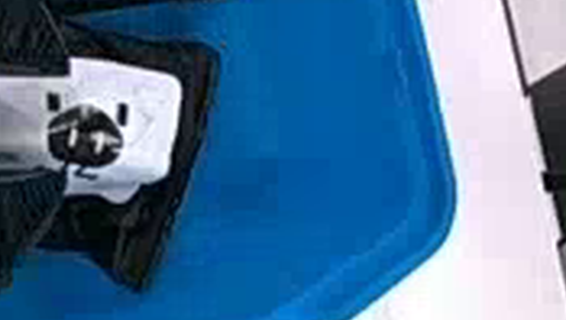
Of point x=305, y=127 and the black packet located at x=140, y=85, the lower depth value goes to the black packet located at x=140, y=85.
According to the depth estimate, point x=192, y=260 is ten inches from the camera.
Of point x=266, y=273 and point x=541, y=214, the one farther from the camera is point x=541, y=214.
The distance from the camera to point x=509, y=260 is sixteen inches.
